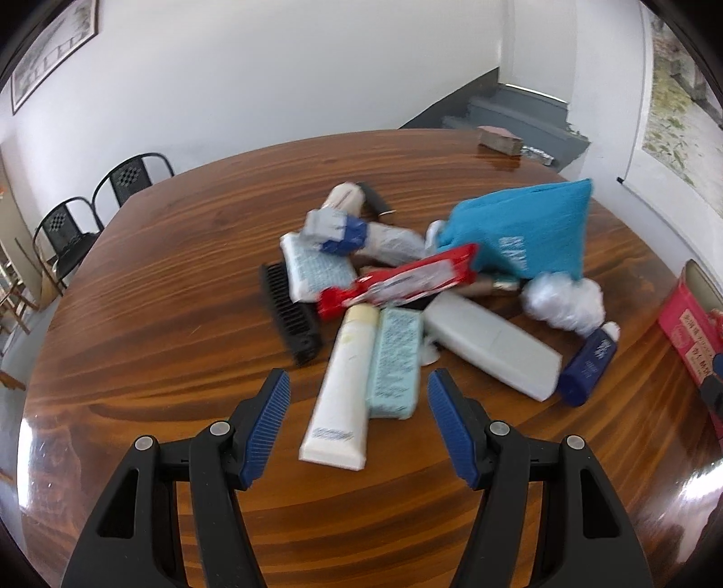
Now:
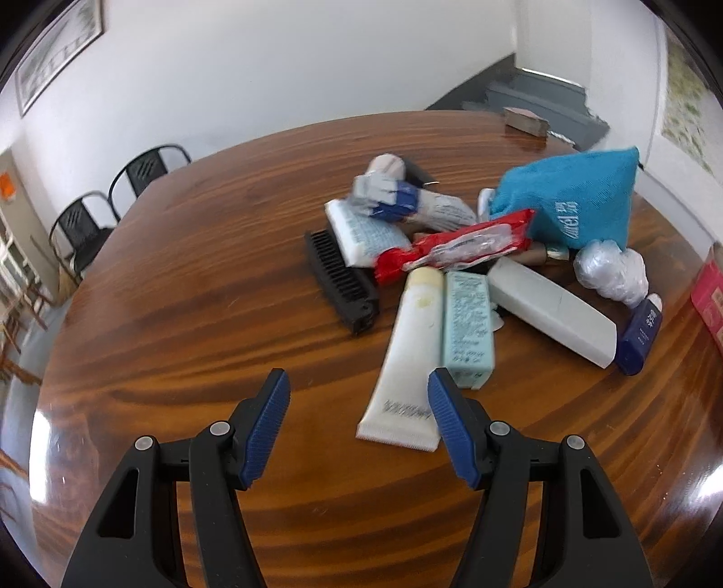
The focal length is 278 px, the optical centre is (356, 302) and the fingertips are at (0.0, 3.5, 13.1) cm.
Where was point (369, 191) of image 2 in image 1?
[318, 228]
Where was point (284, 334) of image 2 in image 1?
[237, 362]
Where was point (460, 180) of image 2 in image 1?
[421, 207]
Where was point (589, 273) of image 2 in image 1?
[536, 306]
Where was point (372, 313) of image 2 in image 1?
[312, 346]
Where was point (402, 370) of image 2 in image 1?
[334, 401]
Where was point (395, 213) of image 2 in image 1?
[343, 248]
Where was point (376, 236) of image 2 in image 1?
[321, 272]
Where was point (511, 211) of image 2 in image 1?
[455, 246]
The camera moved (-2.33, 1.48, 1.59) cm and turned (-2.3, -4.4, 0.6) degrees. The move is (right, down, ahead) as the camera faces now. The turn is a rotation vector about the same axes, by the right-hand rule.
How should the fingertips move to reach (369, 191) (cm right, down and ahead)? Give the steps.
Same point in image 1: (318, 228)
Lens distortion: too large to triangulate
Depth ≈ 19.0 cm
Right of the camera ≈ 1.0 cm
Down from the camera ≈ -8.1 cm
From the fingertips = (right, down, depth) − fingertips = (1.0, -8.1, 19.0) − (0.0, 3.5, 13.1) = (1.0, -11.6, 5.9) cm
Between the fingers? no
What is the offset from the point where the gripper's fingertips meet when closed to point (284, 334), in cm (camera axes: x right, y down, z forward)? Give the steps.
Same point in image 1: (237, 362)
Lens distortion: too large to triangulate
Depth ≈ 17.0 cm
Right of the camera = (x − centre x) × depth ÷ focal length = (284 − 356) × 17.0 ÷ 278 = -4.4 cm
Down from the camera = (y − centre y) × depth ÷ focal length = (334 − 302) × 17.0 ÷ 278 = 2.0 cm
From the fingertips = (right, down, depth) − fingertips = (-4.4, 2.0, 17.0) − (0.0, 3.5, 13.1) = (-4.4, -1.5, 3.9) cm
Between the fingers? no
